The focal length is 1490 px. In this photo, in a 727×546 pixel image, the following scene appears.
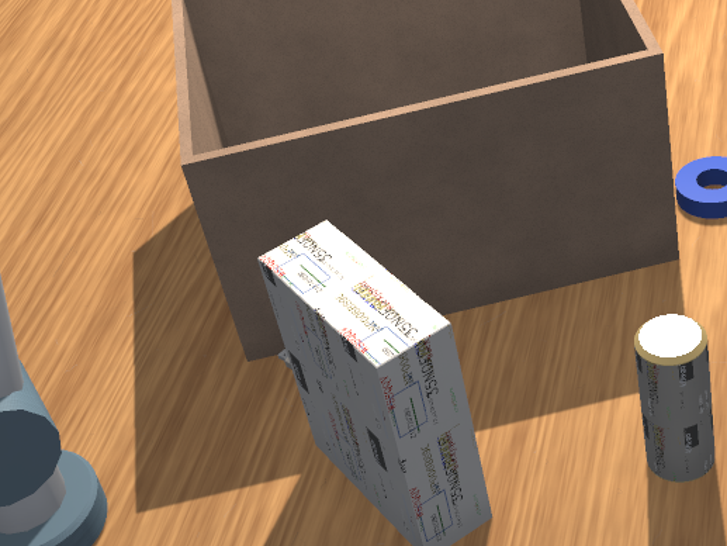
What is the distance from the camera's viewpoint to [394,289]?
106.2cm

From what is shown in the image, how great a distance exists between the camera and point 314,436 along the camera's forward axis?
4.070 ft

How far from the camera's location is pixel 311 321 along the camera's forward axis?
1.081 m

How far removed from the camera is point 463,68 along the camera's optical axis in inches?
60.03

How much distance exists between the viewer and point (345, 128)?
47.51 inches

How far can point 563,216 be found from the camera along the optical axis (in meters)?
1.290

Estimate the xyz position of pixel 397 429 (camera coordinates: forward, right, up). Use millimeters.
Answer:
(1044, 24, -109)

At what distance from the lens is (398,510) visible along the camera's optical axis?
1.130m

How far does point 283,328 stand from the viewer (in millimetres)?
1156

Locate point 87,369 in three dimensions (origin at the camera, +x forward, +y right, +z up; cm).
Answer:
(138.3, -25.2, -8.8)

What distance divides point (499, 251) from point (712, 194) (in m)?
0.219
